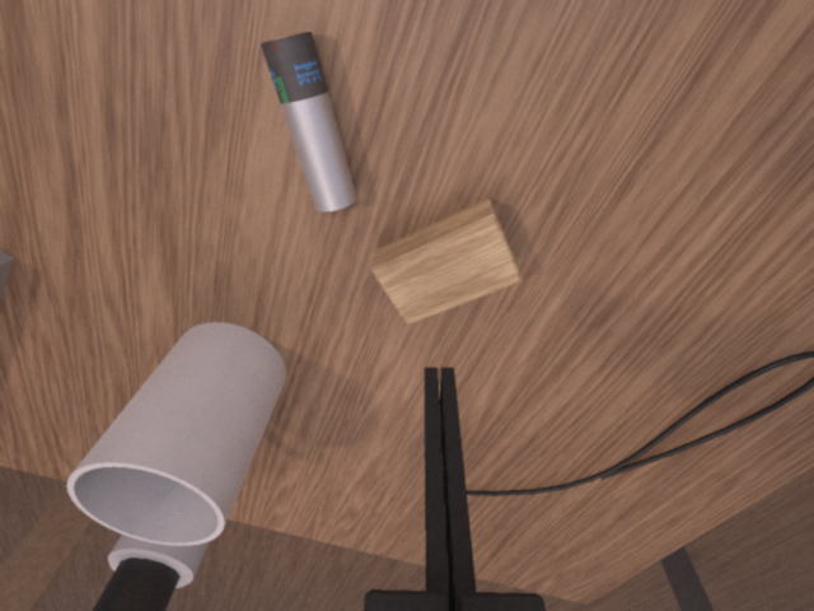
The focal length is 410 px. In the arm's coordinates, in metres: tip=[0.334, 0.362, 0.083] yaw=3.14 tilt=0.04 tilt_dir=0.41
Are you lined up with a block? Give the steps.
Block: at (447, 264)
Spot straight below the gripper: (438, 263)
Offset right in the image ≈ 0.005 m
Offset up in the image ≈ -0.001 m
Image right, in the arm's axes = (cos(yaw), sin(yaw)) = (cos(3.14), sin(3.14)) = (-1.000, 0.002)
Image up, in the arm's axes = (-sin(yaw), cos(yaw)) = (-0.002, -1.000)
Move = offset right · image right + offset up · image up = 0.005 · (-1.000, 0.002) + (-0.001) · (-0.002, -1.000) = (-0.005, 0.001) m
Goal = tip + move = (0.334, 0.362) + (-0.005, 0.001) = (0.329, 0.363) m
Distance to move = √((-0.005)² + 0.001²) = 0.005 m
Lined up (within 0.02 m)? 0.005 < 0.02, so yes
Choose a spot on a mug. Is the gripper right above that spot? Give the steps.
Mug: at (183, 439)
Spot straight below the gripper: (438, 263)
Offset right in the image ≈ -0.120 m
Offset up in the image ≈ -0.064 m
Image right, in the arm's axes = (cos(yaw), sin(yaw)) = (cos(3.14), sin(3.14)) = (-1.000, 0.002)
Image up, in the arm's axes = (-sin(yaw), cos(yaw)) = (-0.002, -1.000)
Move = offset right · image right + offset up · image up = -0.120 · (-1.000, 0.002) + (-0.064) · (-0.002, -1.000) = (0.120, 0.064) m
Goal = tip + move = (0.334, 0.362) + (0.120, 0.064) = (0.454, 0.426) m
Distance to move = √(0.120² + 0.064²) = 0.136 m
Lined up (within 0.02 m)? 0.136 ≥ 0.02, so no
